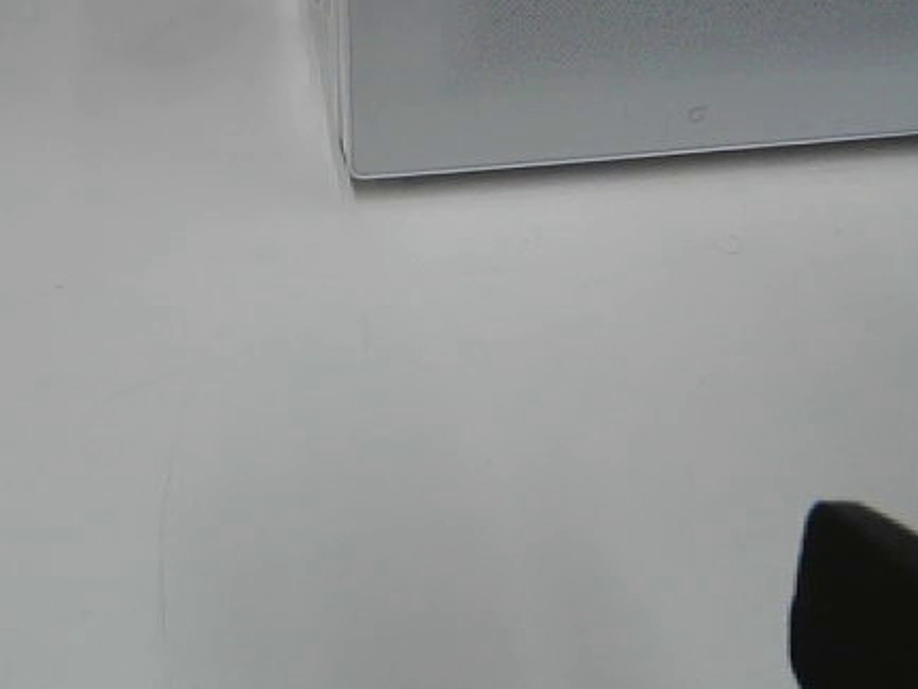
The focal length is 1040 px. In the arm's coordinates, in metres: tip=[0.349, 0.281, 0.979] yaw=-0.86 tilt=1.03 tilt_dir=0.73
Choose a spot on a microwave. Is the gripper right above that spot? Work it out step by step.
Microwave: at (666, 24)
Where the gripper would land: below the picture
Offset right in the picture ≈ 0.129 m
Offset up in the picture ≈ 0.371 m
Picture right, in the arm's axes = (cos(yaw), sin(yaw)) = (cos(-0.86), sin(-0.86)) = (0.652, -0.758)
Picture up, in the arm's axes = (-sin(yaw), cos(yaw)) = (0.758, 0.652)
Move = offset right × picture right + offset up × picture up = 0.129 × (0.652, -0.758) + 0.371 × (0.758, 0.652) = (0.365, 0.144) m
Goal = tip + move = (0.349, 0.281) + (0.365, 0.144) = (0.714, 0.425) m
Distance to move = √(0.365² + 0.144²) = 0.392 m
Lined up (within 0.02 m)? 0.392 ≥ 0.02, so no
